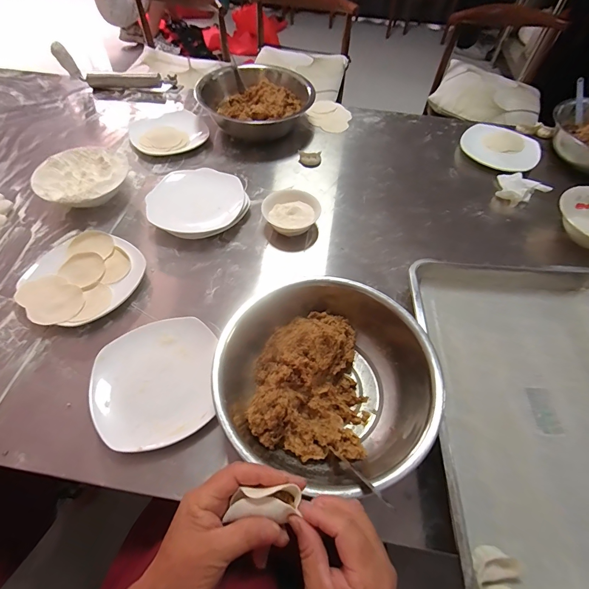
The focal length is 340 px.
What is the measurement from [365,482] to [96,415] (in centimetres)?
34.2

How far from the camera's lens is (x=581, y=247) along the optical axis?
0.677 m

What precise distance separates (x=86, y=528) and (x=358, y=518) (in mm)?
915

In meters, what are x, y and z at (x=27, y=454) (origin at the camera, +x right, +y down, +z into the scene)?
(-0.339, 0.203, 0.427)

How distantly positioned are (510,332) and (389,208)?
329 mm

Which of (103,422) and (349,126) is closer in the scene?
(103,422)

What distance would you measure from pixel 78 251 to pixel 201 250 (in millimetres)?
207

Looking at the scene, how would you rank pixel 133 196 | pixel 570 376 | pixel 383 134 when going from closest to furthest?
pixel 570 376 → pixel 133 196 → pixel 383 134

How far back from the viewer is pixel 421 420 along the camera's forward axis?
402mm

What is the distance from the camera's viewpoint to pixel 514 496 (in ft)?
1.364

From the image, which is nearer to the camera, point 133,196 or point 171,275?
point 171,275

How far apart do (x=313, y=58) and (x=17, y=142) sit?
1.013 m

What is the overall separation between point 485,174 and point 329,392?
65.5 centimetres

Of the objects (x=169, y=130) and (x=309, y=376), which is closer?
(x=309, y=376)

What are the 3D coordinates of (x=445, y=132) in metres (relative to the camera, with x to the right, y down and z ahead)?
(0.391, -0.420, 0.874)

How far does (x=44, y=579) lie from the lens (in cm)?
78.9

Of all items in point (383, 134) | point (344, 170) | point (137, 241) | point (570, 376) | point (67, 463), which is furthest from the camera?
point (383, 134)

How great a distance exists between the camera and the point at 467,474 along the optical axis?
16.37 inches

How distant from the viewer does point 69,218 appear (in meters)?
0.654

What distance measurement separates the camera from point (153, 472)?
1.382ft

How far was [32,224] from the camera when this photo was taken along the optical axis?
2.122ft

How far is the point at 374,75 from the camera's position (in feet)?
6.005

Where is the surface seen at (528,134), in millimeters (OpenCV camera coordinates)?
(611, -417, 881)
